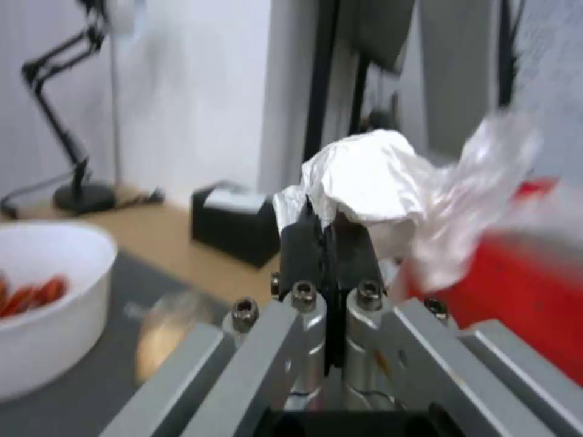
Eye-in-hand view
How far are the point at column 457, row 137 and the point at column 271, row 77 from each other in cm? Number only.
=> 120
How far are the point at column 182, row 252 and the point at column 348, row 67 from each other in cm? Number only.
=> 88
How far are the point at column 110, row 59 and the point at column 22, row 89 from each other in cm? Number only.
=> 38
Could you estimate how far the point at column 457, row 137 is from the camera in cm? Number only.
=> 153
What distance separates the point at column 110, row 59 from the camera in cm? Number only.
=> 89
